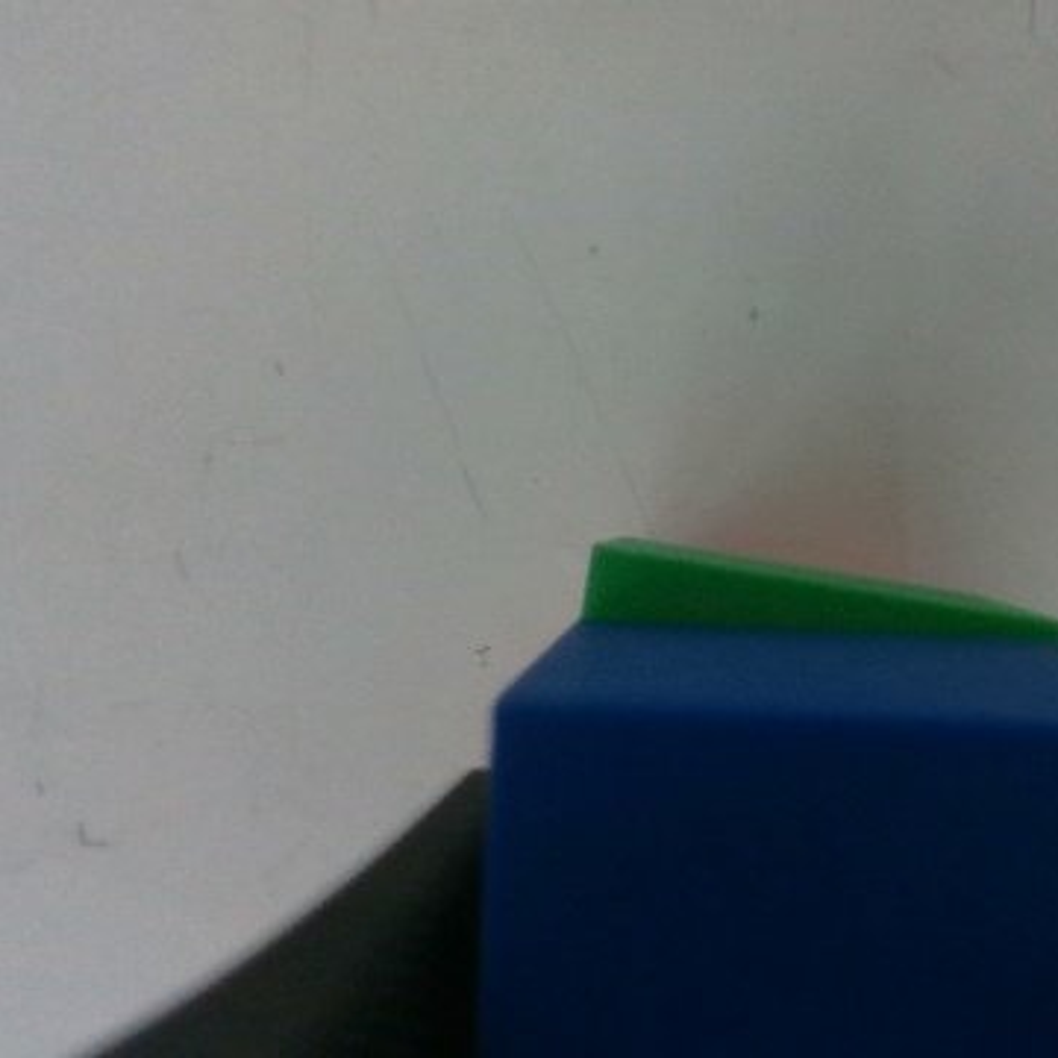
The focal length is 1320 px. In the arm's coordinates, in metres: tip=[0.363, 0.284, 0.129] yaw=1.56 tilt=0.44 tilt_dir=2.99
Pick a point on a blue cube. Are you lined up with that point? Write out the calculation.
Blue cube: pixel (862, 841)
Spot straight below the gripper: (812, 894)
Gap right in the picture ≈ 0.001 m
Gap up in the picture ≈ 0.008 m
Picture right, in the arm's axes = (cos(yaw), sin(yaw)) = (cos(1.56), sin(1.56)) = (0.011, 1.000)
Picture up, in the arm's axes = (-sin(yaw), cos(yaw)) = (-1.000, 0.011)
Move = gap right × picture right + gap up × picture up = 0.001 × (0.011, 1.000) + 0.008 × (-1.000, 0.011) = (-0.008, 0.001) m
Goal = tip + move = (0.363, 0.284) + (-0.008, 0.001) = (0.355, 0.285) m
Length of the move = √((-0.008)² + 0.001²) = 0.008 m
Lined up (within 0.02 m)? 0.008 < 0.02, so yes
